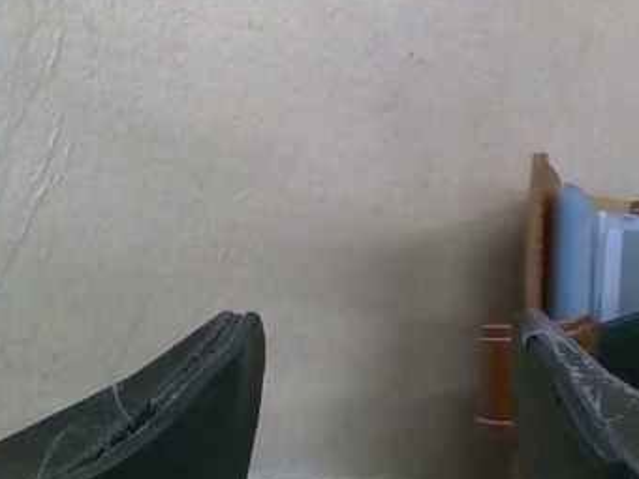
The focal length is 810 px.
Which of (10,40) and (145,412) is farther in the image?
(10,40)

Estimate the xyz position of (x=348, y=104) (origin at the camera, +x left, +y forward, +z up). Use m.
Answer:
(-0.009, 0.223, 0.038)

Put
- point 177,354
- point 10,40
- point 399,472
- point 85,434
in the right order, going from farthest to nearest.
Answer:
point 399,472 > point 10,40 > point 177,354 > point 85,434

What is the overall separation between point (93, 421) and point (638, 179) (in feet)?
0.697

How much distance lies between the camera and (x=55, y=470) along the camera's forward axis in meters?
0.081

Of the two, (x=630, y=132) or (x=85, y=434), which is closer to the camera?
(x=85, y=434)

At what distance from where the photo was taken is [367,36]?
0.225 metres

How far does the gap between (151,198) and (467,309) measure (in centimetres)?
9.5

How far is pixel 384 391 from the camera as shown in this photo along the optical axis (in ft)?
0.744

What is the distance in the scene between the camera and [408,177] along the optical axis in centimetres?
23.0

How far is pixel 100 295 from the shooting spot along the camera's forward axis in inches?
7.96

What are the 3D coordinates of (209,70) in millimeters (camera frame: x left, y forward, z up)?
(27, 210, 44)

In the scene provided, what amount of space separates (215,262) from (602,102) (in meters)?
0.135

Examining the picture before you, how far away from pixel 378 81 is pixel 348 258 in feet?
0.165

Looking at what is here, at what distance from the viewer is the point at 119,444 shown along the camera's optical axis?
0.088 m

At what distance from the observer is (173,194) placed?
0.681 ft

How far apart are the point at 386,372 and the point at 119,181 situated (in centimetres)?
8.8

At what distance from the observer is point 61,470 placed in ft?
0.265

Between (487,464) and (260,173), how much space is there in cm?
10.9

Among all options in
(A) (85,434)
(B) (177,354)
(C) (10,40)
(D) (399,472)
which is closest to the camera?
(A) (85,434)

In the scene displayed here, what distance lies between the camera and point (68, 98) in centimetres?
19.9

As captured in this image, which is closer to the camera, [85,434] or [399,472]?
[85,434]

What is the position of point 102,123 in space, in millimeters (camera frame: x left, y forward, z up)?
(52, 202, 28)
